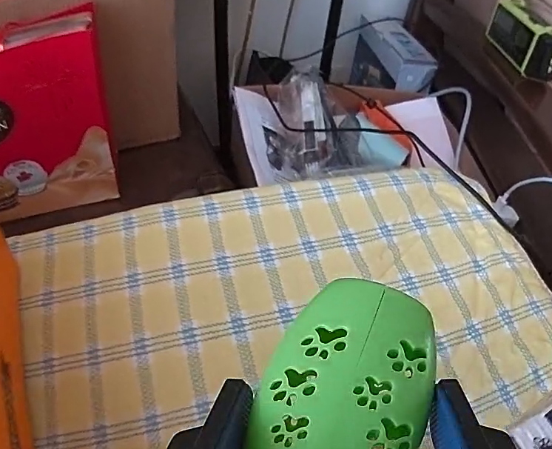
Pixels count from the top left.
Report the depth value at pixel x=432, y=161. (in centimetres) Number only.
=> 68.2
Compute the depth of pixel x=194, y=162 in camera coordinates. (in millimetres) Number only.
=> 629
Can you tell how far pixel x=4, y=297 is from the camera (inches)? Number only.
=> 8.7
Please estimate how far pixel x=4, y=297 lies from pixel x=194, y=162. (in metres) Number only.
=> 0.429
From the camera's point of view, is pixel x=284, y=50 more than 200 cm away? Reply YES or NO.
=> NO.
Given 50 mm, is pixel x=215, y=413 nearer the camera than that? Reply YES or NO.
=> NO.
